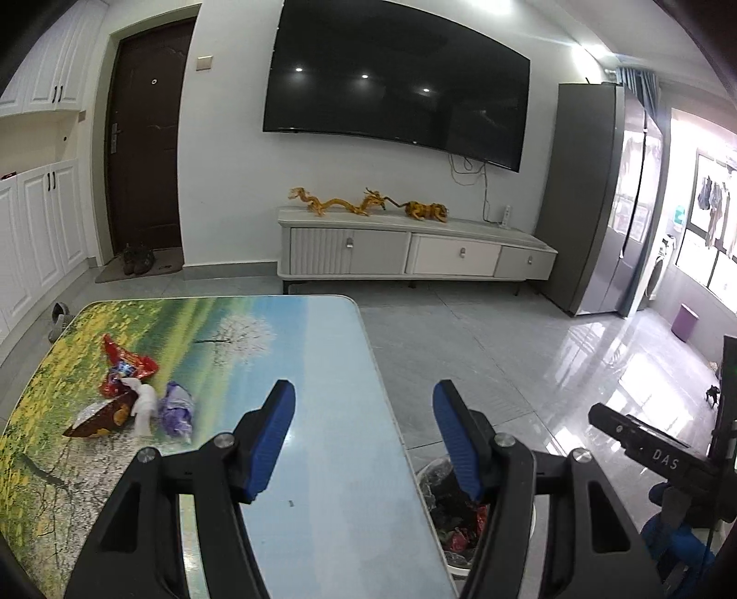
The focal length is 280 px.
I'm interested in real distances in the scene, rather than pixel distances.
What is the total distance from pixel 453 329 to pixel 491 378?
0.341 meters

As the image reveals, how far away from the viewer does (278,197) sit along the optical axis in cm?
136.7

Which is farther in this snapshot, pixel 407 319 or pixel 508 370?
pixel 407 319

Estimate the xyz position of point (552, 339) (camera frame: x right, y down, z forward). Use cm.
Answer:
(106.4, 16.1, 134.8)

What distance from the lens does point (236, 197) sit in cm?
130.9

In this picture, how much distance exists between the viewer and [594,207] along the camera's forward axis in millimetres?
1302

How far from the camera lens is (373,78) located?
3.502 ft

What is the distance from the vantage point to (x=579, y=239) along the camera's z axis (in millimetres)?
1471

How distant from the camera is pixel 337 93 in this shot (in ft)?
3.546

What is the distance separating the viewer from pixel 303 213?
129.9 centimetres

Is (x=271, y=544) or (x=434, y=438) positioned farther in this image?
(x=434, y=438)

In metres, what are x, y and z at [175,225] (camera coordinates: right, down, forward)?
(-1.464, -0.666, 1.766)

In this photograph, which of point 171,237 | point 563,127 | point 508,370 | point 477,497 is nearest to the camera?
point 477,497

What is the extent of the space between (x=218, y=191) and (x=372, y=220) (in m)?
0.839

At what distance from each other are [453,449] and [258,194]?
1528 millimetres

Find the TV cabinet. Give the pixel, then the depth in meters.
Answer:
(415, 249), 1.408 meters

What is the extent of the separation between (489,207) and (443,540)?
1856 millimetres

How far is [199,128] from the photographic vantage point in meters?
1.047
